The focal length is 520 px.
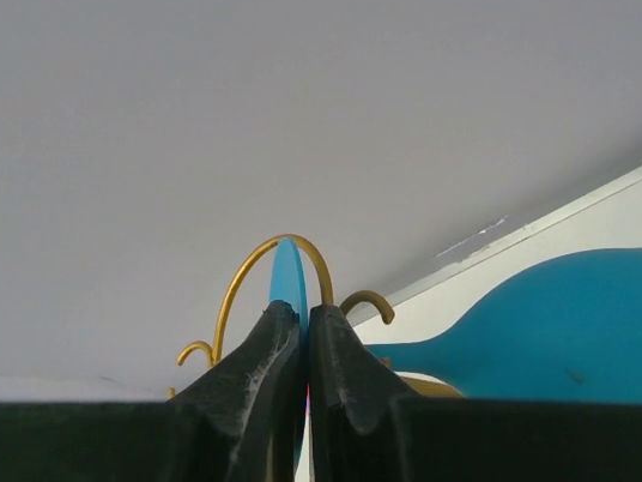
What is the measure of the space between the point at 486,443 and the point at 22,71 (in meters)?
0.377

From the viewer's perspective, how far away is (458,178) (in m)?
0.464

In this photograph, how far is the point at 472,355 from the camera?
164mm

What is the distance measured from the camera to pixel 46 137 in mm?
378

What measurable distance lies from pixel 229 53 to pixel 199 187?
14.7cm

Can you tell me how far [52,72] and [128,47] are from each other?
5.7cm

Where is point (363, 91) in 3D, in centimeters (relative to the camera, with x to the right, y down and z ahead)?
(3.0, -10.5, 36.5)

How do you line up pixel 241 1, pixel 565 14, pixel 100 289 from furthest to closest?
pixel 100 289 > pixel 565 14 > pixel 241 1

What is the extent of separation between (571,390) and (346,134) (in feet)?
0.933

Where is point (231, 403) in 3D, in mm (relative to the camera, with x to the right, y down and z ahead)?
(-13, 24, 76)

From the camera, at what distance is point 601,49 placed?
349mm

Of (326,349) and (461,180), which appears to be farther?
(461,180)

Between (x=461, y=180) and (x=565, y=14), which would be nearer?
(x=565, y=14)

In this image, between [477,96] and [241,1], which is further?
[477,96]

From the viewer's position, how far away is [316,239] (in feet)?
1.760

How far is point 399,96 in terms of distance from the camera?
373 millimetres

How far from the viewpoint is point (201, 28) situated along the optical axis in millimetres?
309

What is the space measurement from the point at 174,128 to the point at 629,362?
1.066ft

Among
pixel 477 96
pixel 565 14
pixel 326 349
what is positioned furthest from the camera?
pixel 477 96

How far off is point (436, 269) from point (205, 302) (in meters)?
0.290

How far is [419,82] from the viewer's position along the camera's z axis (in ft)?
1.187

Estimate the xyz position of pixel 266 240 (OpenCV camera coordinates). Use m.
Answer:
(-0.054, 0.000, 0.511)

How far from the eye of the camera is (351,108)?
37.8cm
